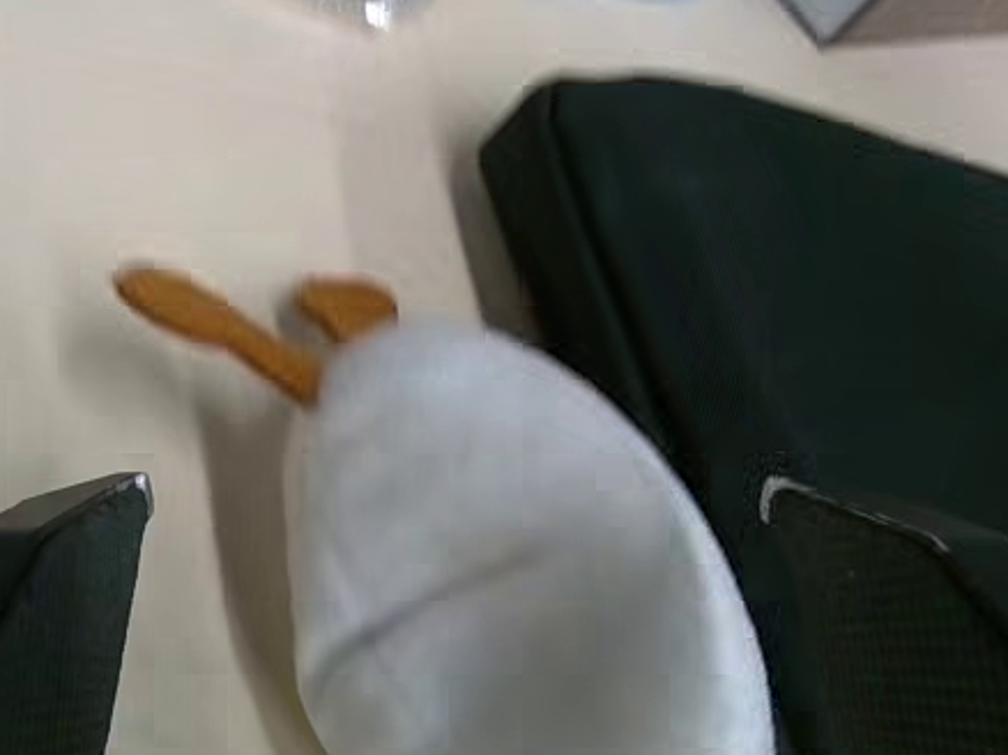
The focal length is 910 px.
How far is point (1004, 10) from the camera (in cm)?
43.4
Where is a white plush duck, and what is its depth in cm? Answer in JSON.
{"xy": [537, 694], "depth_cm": 10.9}
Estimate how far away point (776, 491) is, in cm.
10.1
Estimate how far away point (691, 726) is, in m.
0.109
